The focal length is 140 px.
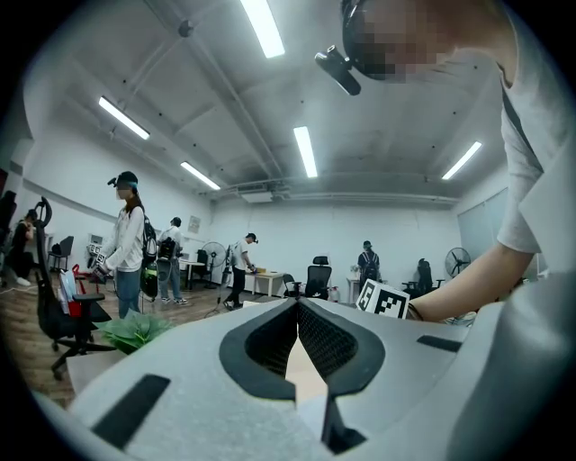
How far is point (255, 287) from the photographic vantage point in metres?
3.56

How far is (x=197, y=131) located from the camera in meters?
2.14

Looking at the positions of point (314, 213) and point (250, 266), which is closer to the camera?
point (250, 266)

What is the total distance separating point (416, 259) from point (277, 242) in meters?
3.81

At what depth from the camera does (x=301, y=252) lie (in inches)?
139.67

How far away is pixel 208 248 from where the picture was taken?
4.07 metres

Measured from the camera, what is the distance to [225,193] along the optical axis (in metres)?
4.00

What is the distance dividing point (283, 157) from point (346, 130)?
162.0 centimetres

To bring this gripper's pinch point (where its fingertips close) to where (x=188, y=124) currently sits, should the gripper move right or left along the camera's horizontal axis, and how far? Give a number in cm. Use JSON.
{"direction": "left", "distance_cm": 203.9}

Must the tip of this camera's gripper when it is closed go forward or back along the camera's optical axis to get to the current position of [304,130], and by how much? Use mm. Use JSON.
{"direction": "forward", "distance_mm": 1536}

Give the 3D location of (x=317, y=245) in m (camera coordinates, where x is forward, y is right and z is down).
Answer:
(3.496, 0.641, 0.379)

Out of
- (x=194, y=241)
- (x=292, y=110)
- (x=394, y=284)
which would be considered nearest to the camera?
(x=292, y=110)

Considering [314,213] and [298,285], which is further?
[314,213]

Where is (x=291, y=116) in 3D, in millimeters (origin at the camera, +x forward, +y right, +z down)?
(2116, -29, -2154)

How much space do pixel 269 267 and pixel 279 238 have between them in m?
0.87

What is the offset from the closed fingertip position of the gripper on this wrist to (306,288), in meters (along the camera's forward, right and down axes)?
(2.400, 0.259, 1.067)

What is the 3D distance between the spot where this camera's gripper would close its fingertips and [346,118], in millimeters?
3110

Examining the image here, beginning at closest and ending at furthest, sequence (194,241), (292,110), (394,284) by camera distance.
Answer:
(292,110)
(394,284)
(194,241)

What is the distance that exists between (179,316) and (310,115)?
13.503ft

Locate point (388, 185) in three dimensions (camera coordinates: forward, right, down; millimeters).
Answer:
(3454, 2848, -1368)

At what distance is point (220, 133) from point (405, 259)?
525.3 centimetres

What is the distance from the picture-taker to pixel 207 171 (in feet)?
10.09

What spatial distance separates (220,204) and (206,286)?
2880 millimetres

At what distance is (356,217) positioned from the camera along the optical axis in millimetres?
3425

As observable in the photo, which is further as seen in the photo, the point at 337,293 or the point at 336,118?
the point at 337,293

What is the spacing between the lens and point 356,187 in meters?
3.67

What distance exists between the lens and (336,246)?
3380 millimetres
